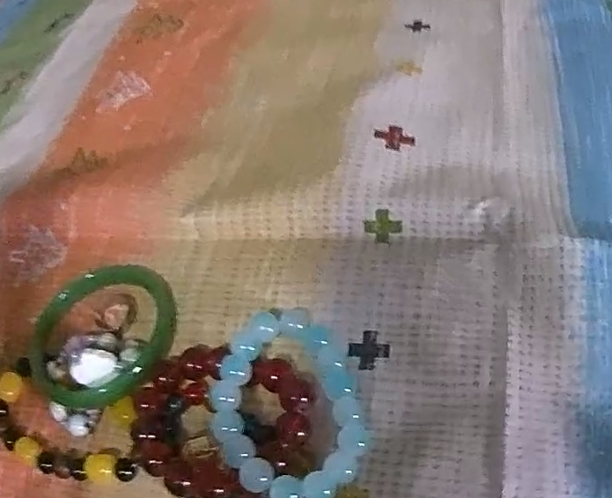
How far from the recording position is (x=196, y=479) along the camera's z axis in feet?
0.598

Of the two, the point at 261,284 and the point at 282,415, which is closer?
the point at 282,415

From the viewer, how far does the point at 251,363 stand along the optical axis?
20.7cm

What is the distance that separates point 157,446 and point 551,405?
0.149 metres

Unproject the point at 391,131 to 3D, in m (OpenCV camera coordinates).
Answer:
(0.040, -0.059, 0.265)

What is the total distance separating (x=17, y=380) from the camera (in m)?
0.230

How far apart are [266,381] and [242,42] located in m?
0.238

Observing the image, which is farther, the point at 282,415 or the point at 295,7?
the point at 295,7

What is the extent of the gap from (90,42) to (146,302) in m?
0.272

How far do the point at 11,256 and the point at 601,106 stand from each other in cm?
33.5

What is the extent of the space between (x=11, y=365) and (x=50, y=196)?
0.327 ft

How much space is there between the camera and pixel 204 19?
37.4 centimetres

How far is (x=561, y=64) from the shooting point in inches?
11.13

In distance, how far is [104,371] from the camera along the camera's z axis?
0.209 meters

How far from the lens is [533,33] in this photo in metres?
0.305

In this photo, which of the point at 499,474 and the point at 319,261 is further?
the point at 319,261

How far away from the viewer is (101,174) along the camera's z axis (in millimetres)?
297

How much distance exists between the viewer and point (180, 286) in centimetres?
24.1

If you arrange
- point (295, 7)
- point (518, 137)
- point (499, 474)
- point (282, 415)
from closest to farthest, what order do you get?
point (499, 474)
point (282, 415)
point (518, 137)
point (295, 7)

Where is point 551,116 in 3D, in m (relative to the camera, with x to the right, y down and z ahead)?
(0.123, -0.074, 0.258)

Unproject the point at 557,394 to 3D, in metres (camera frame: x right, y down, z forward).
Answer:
(0.091, 0.051, 0.176)

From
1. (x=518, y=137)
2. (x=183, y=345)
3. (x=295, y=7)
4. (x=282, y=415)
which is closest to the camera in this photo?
(x=282, y=415)
